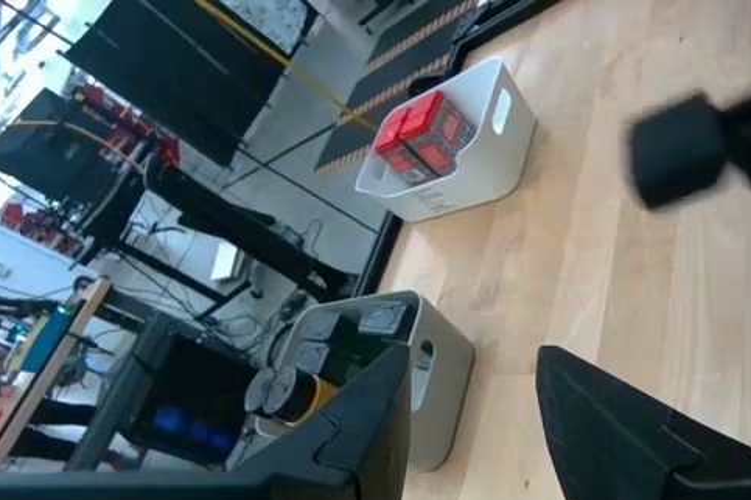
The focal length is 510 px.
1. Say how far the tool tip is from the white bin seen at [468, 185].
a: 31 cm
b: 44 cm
b
